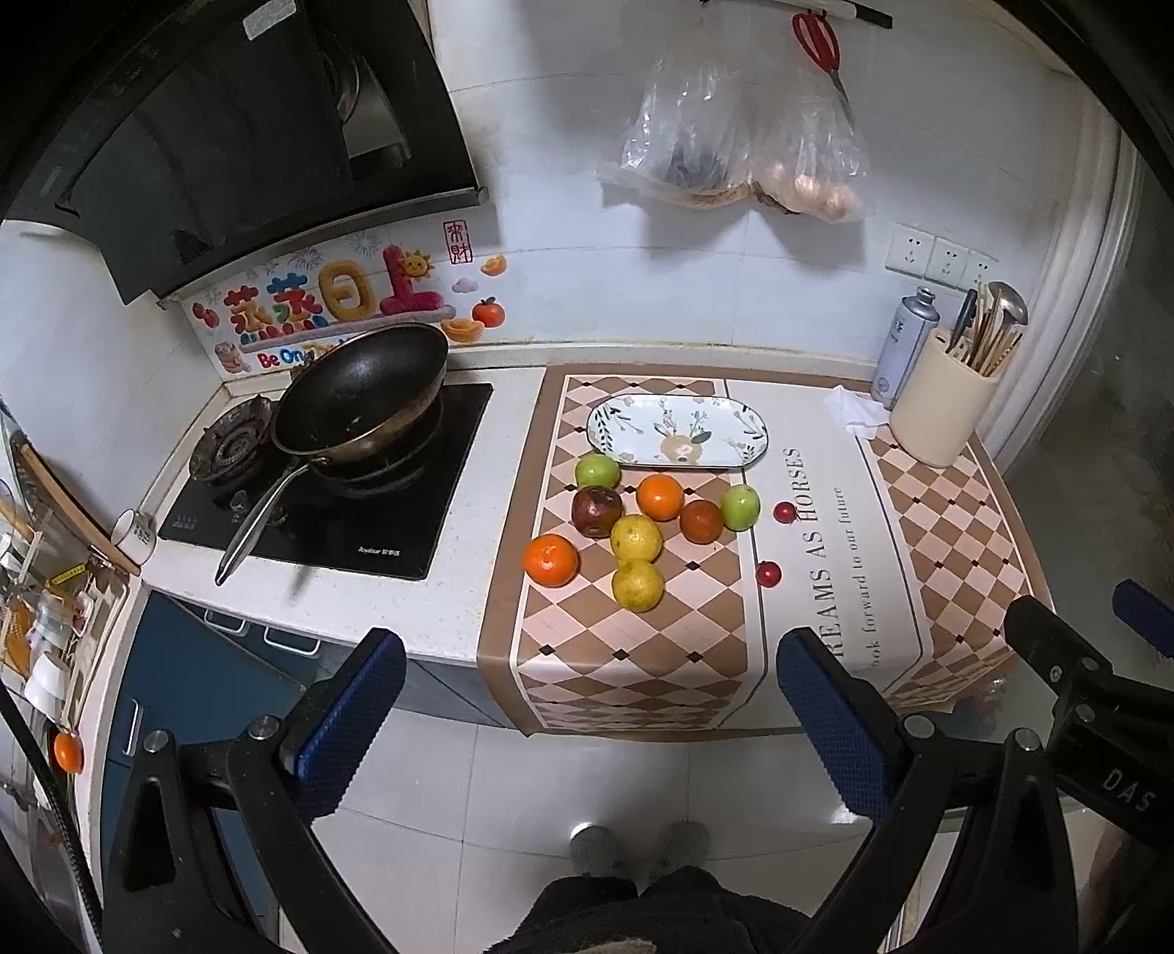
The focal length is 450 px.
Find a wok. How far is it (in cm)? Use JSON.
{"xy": [360, 392], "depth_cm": 69.4}
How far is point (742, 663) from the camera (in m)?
0.458
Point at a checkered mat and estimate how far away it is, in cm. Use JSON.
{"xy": [639, 646], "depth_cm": 48.1}
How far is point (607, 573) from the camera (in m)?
0.543
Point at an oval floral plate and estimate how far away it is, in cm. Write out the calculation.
Position in the image: (742, 418)
Opposite edges: (585, 429), (767, 434)
Size in the image = √((767 − 585)² + (434 − 429)²) = 182 px
Actual size ≈ 28.0 cm
Depth = focal length × actual size / size in the image = 450 × 28.0 / 182 = 69.2 cm
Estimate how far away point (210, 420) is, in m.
0.832
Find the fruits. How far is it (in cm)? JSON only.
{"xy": [639, 525], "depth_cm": 51.5}
